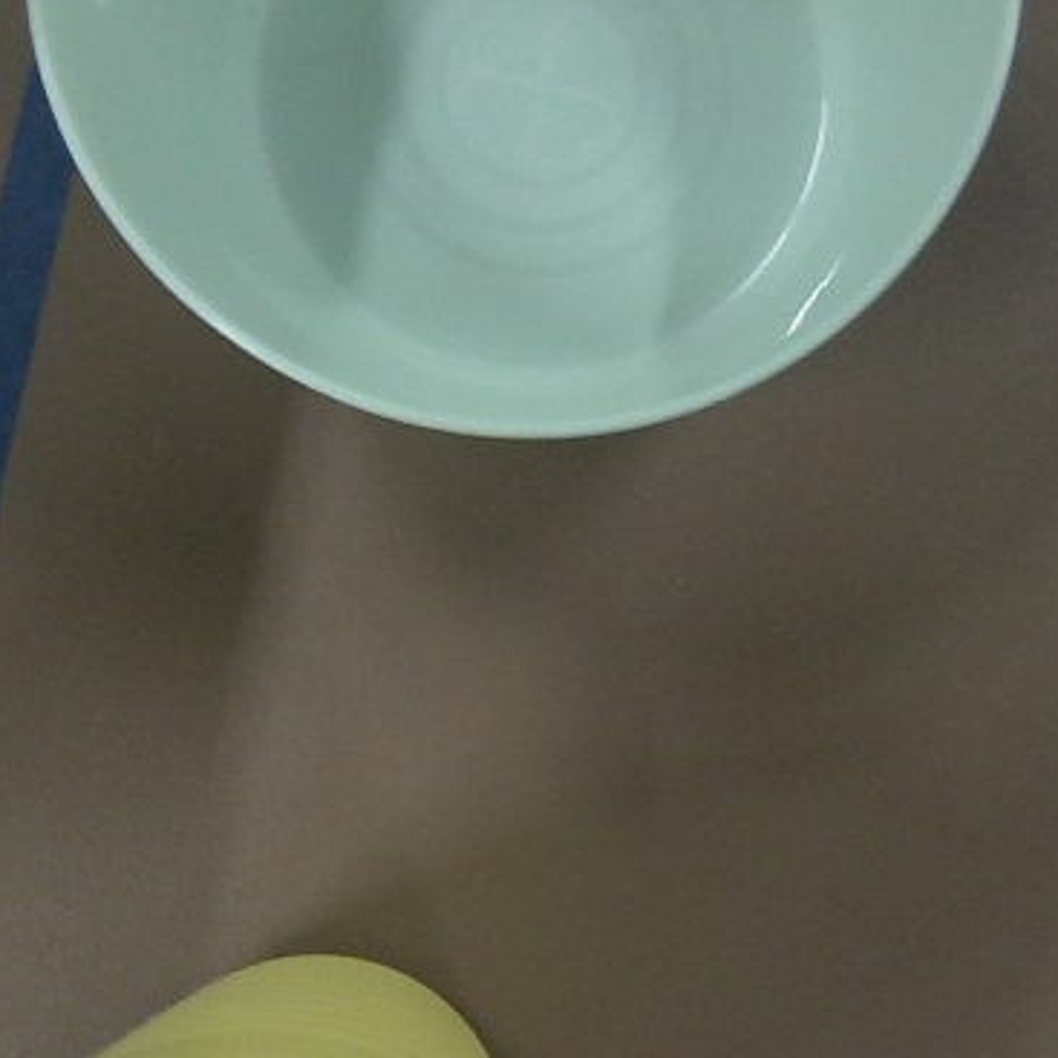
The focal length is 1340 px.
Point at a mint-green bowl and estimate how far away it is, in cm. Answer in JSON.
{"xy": [508, 157], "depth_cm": 20.2}
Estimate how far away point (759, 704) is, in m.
0.204
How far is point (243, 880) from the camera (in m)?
0.200
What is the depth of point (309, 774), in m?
0.201
